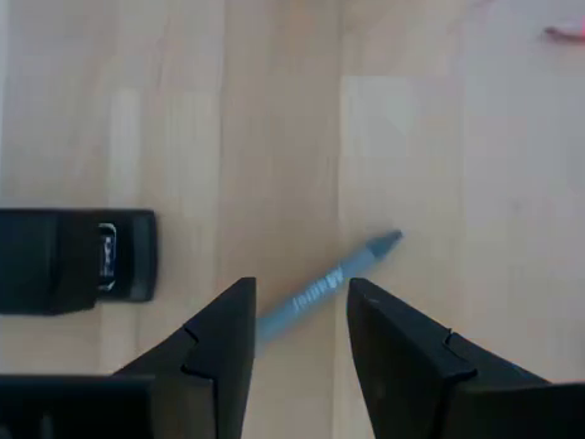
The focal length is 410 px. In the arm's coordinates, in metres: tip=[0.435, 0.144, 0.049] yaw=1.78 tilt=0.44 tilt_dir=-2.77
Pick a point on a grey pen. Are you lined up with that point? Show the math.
Grey pen: at (327, 288)
Spot straight below the gripper: (304, 285)
Offset right in the image ≈ 0.009 m
Offset up in the image ≈ -0.001 m
Image right, in the arm's axes = (cos(yaw), sin(yaw)) = (cos(1.78), sin(1.78)) = (-0.208, 0.978)
Image up, in the arm's axes = (-sin(yaw), cos(yaw)) = (-0.978, -0.208)
Move = offset right × image right + offset up × image up = 0.009 × (-0.208, 0.978) + (-0.001) × (-0.978, -0.208) = (-0.001, 0.009) m
New position = tip + move = (0.435, 0.144) + (-0.001, 0.009) = (0.434, 0.153) m
Length of the move = √((-0.001)² + 0.009²) = 0.009 m
Lined up (within 0.02 m)? 0.009 < 0.02, so yes
